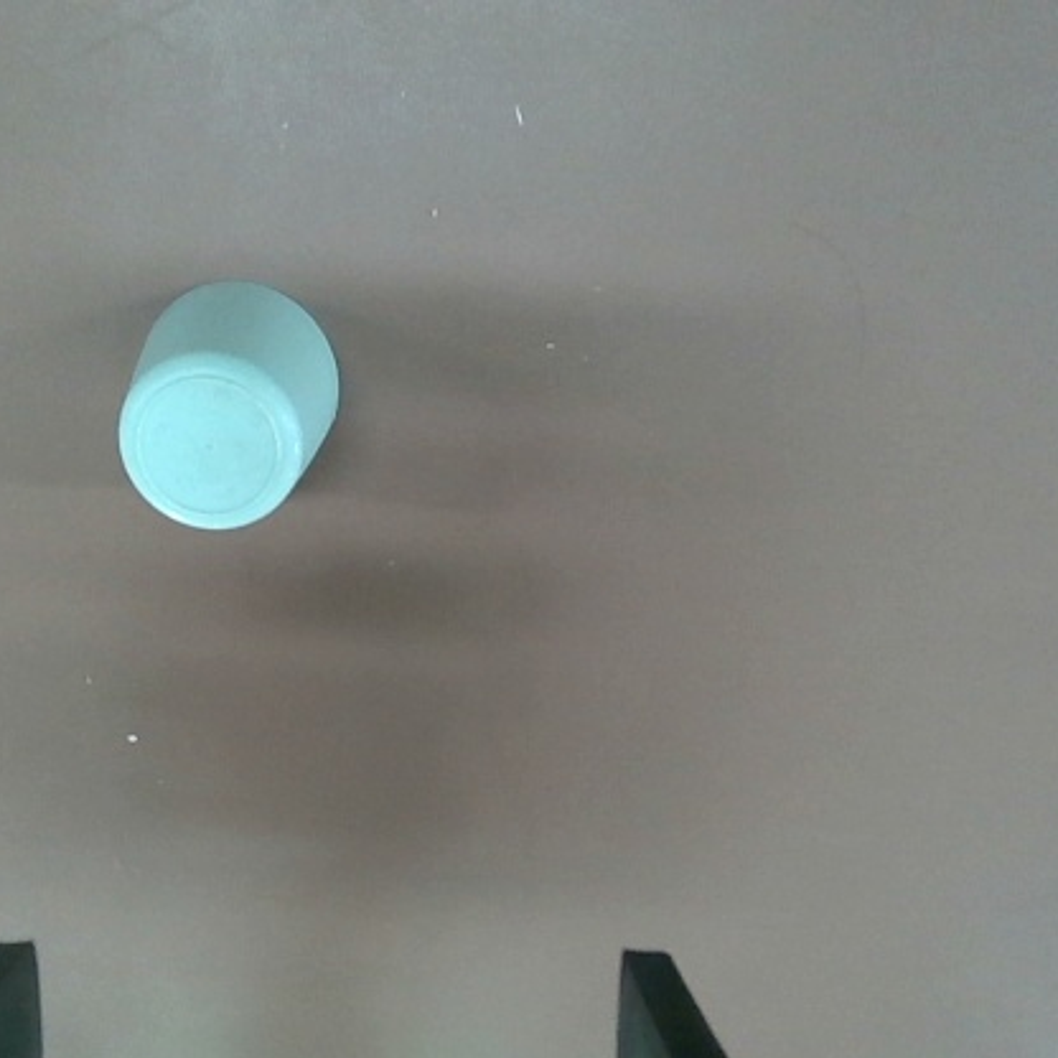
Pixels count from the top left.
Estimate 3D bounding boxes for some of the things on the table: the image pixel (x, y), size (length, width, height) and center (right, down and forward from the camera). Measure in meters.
- light blue cup: [230, 398]; [0.064, 0.061, 0.084]; [-0.098, -0.046, 0.330] m

